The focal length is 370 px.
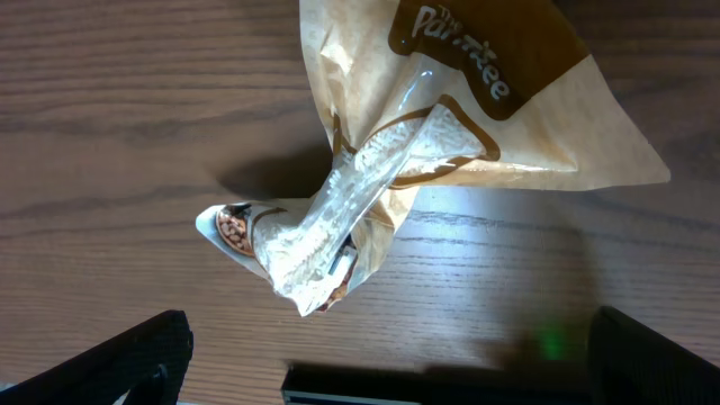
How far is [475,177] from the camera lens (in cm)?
15.5

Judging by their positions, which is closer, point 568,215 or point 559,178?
point 559,178

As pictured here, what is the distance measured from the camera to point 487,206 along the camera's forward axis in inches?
8.05

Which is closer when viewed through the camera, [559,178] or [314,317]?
[559,178]

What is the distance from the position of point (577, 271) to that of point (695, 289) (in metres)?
0.063

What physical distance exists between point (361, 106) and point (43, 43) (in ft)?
0.646

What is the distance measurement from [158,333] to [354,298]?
0.572 feet

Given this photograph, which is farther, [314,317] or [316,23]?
[314,317]

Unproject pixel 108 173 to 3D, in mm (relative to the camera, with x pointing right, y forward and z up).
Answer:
(-168, 239, 20)

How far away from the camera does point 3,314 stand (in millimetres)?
324

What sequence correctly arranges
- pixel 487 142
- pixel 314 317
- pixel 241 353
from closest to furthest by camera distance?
pixel 487 142
pixel 314 317
pixel 241 353

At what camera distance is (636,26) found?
0.518 feet

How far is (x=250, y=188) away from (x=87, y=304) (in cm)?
19.8

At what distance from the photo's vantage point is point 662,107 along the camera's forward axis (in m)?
0.169

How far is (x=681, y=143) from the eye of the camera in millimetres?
174

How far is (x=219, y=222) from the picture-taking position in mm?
204

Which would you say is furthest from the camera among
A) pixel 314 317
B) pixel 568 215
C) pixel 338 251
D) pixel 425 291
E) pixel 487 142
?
pixel 314 317

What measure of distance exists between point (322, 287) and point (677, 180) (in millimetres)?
184

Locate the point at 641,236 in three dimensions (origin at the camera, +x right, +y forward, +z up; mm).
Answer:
(151, 196, -18)

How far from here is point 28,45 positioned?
21.1 cm

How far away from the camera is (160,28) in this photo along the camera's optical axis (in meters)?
0.194

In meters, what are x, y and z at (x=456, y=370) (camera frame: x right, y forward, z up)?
(0.066, 0.259, -0.119)
